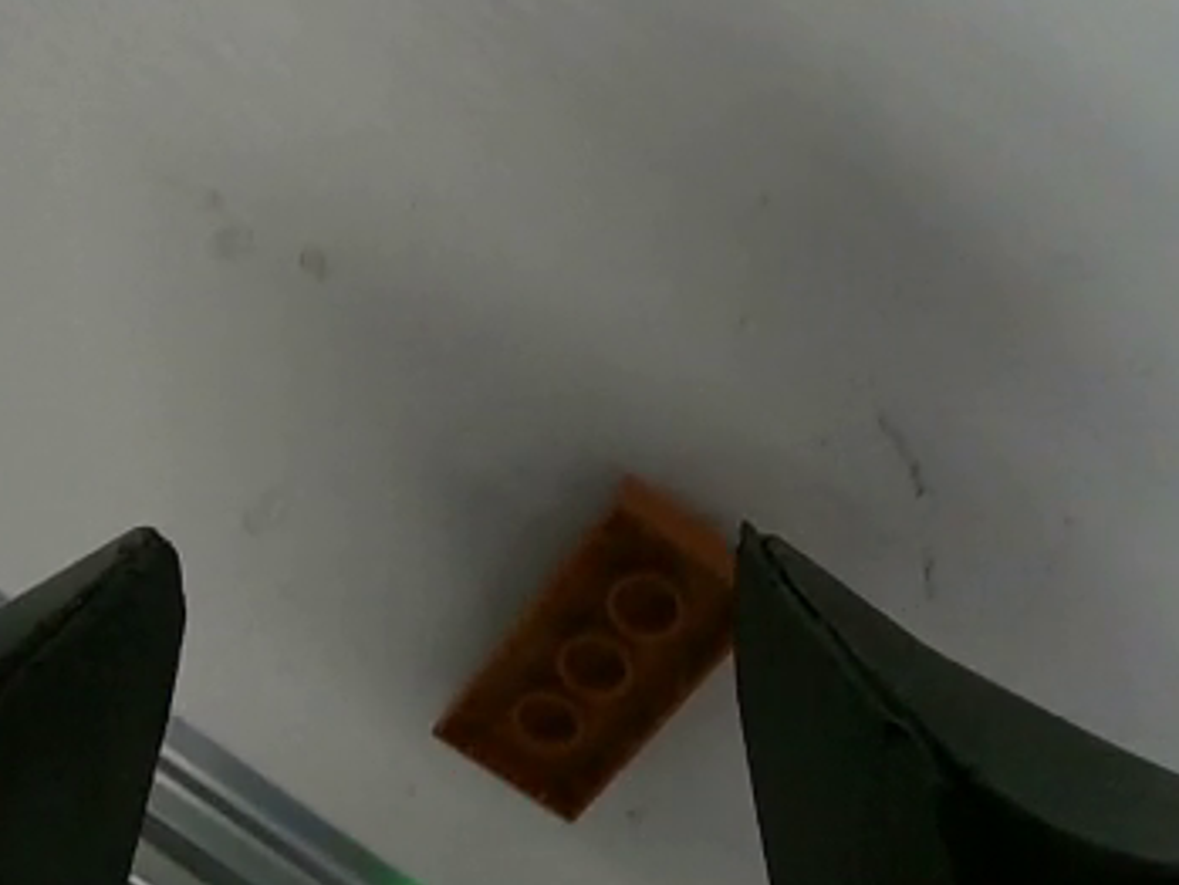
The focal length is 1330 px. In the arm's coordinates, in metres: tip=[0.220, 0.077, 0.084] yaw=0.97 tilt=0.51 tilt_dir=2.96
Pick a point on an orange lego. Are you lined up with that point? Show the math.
Orange lego: at (626, 629)
Spot straight below the gripper: (577, 325)
Error right in the image ≈ 0.013 m
Error up in the image ≈ -0.051 m
Image right, in the arm's axes = (cos(yaw), sin(yaw)) = (cos(0.97), sin(0.97)) = (0.565, 0.825)
Image up, in the arm's axes = (-sin(yaw), cos(yaw)) = (-0.825, 0.565)
Move = error right * image right + error up * image up = 0.013 * (0.565, 0.825) + (-0.051) * (-0.825, 0.565) = (0.049, -0.018) m
Goal = tip + move = (0.220, 0.077) + (0.049, -0.018) = (0.269, 0.059) m
Distance to move = sqrt(0.049^2 + (-0.018)^2) = 0.052 m
Lined up (within 0.02 m)? 0.052 >= 0.02, so no
